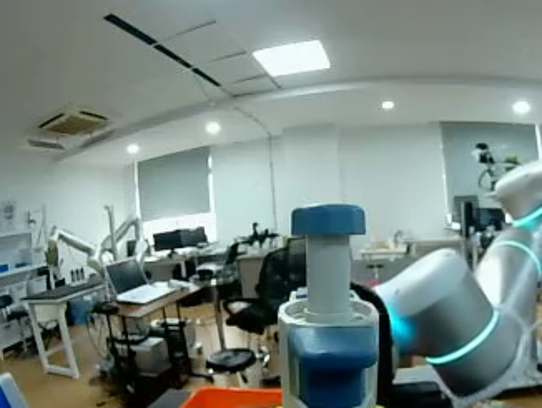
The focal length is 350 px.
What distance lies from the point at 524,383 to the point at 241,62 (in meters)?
3.376

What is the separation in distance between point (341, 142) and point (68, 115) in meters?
3.789

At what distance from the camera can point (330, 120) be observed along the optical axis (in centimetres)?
500.4

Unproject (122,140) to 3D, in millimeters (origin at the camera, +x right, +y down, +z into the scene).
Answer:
(-2106, -965, 4655)

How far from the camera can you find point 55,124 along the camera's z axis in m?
3.545

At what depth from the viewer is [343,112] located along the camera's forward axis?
4.595m

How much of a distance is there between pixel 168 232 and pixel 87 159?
1960 mm

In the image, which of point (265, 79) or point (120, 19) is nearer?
point (120, 19)

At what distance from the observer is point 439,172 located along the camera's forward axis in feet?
16.084

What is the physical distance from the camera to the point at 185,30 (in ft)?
7.866

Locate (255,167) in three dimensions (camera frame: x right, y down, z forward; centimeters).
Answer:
(-26.0, -59.3, 568.6)

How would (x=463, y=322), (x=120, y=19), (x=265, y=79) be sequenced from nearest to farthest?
(x=463, y=322)
(x=120, y=19)
(x=265, y=79)

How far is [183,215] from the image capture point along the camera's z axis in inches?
237.60

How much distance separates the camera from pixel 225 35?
101.52 inches

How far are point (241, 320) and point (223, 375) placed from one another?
21.69 inches

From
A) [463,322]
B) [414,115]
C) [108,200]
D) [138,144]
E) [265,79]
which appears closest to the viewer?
[463,322]

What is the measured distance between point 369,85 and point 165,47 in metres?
2.123

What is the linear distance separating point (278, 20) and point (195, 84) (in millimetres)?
1363

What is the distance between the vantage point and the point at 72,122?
366.4 cm

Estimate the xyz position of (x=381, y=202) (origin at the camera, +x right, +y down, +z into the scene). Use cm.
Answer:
(162.7, -5.2, 507.1)

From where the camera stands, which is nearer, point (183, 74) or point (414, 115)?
point (183, 74)

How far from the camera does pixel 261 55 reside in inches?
116.24
